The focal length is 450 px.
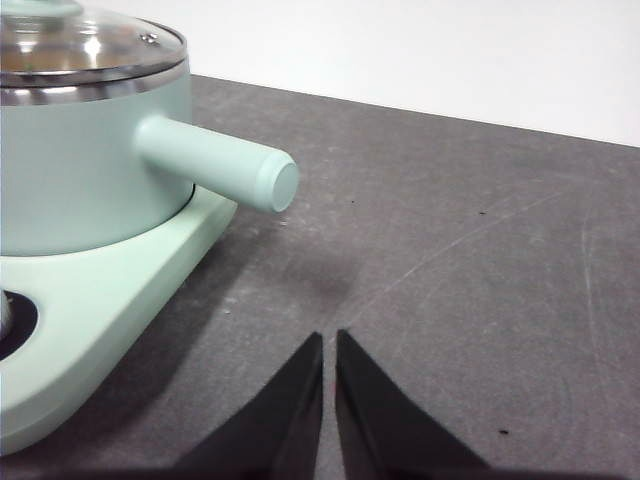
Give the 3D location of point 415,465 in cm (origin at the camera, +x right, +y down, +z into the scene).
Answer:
(1.3, 3.3, 6.7)

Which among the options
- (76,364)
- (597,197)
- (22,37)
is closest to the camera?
(76,364)

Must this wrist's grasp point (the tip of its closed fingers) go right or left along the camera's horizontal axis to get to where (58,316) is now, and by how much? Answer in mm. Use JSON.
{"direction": "left", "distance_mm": 122}

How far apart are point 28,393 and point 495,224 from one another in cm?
38.1

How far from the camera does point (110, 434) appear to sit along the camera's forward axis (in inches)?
8.59

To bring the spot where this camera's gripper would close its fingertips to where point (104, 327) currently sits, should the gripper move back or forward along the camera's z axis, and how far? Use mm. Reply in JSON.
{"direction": "forward", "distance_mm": 79}

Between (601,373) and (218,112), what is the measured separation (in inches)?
20.33

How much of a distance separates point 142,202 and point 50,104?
68 mm

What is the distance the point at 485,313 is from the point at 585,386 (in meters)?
0.074

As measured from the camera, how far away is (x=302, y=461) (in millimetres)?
89

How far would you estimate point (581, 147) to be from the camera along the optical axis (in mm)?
633

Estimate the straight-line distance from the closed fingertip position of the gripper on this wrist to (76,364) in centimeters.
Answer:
12.4

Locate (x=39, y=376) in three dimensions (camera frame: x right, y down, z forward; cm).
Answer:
(-11.3, 5.4, 17.6)

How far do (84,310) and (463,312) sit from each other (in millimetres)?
236

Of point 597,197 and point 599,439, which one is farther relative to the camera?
point 597,197

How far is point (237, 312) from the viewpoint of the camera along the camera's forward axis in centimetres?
29.6

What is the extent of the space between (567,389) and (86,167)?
0.294m

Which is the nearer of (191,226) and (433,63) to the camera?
(191,226)

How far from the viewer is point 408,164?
0.526 m

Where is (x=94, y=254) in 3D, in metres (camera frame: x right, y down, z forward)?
(-0.125, 0.009, 0.242)

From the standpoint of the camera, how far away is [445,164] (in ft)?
1.761

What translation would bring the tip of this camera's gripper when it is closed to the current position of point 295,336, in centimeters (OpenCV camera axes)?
(-2.1, 3.2, 16.1)

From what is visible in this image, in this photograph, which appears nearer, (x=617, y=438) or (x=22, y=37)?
(x=22, y=37)

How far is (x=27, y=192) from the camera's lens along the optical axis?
0.217 metres

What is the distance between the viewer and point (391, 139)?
586 mm

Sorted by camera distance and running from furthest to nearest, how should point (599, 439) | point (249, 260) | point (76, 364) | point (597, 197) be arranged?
point (597, 197)
point (249, 260)
point (599, 439)
point (76, 364)

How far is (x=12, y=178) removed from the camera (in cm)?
21.1
